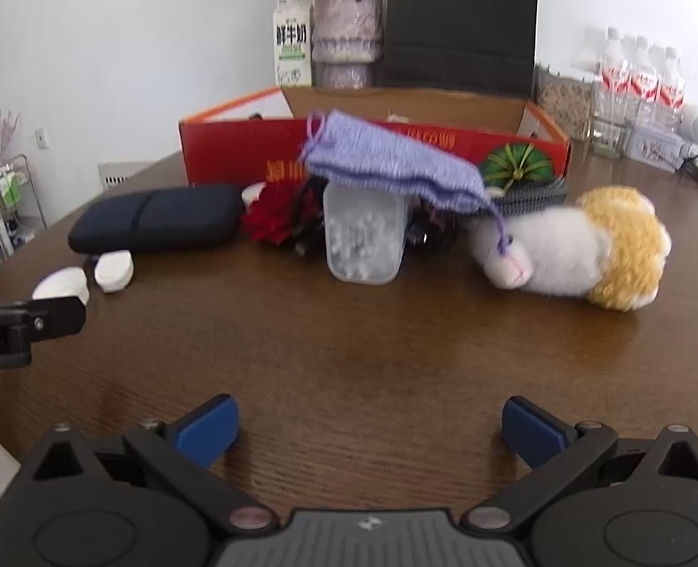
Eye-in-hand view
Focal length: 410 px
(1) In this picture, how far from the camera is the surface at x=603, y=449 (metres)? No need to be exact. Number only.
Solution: 0.07
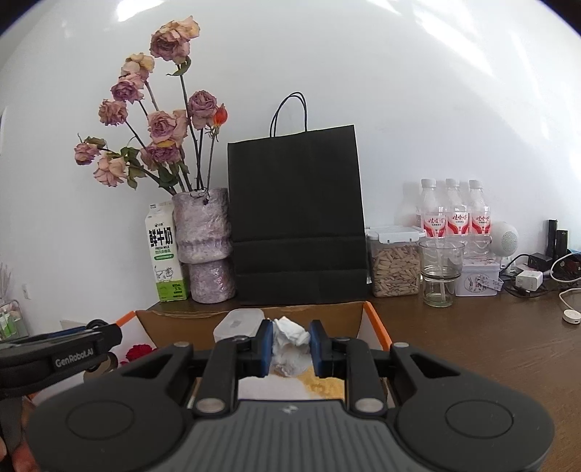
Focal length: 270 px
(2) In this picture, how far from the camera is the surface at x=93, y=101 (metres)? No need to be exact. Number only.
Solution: 0.61
